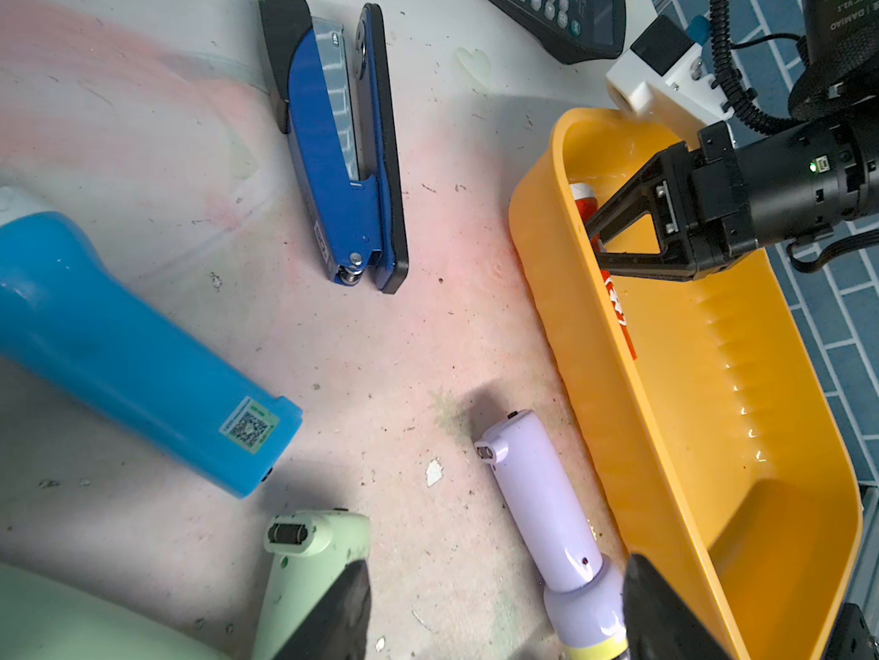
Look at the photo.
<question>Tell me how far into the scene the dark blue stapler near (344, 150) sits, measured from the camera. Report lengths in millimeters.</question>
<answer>214 mm.</answer>
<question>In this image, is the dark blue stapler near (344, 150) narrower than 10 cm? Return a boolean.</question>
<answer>True</answer>
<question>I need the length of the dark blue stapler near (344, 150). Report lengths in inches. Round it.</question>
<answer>5 in.</answer>
